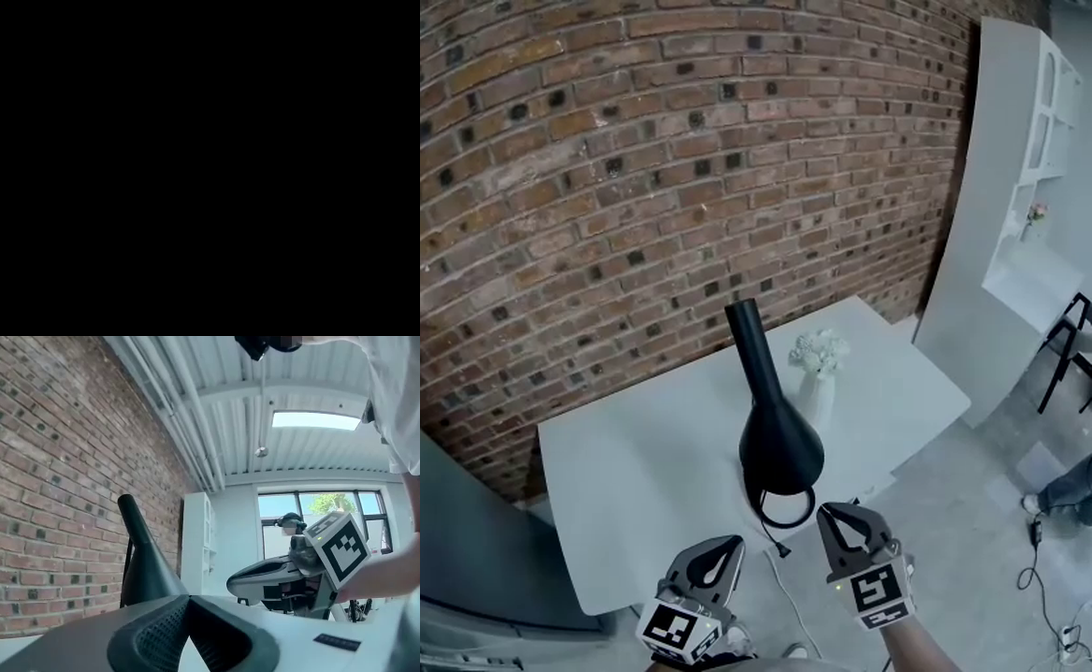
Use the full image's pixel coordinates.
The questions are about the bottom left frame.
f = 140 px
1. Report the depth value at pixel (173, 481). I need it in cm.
I'd say 160.8 cm.
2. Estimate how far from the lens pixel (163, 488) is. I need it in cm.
134.0 cm from the camera.
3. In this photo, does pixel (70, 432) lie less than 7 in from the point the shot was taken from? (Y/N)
N
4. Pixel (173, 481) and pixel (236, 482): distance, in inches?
68.1 in or so.
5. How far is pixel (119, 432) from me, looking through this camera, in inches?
It's 31.1 in away.
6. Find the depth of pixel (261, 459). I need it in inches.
Pixel (261, 459) sits about 106.1 in away.
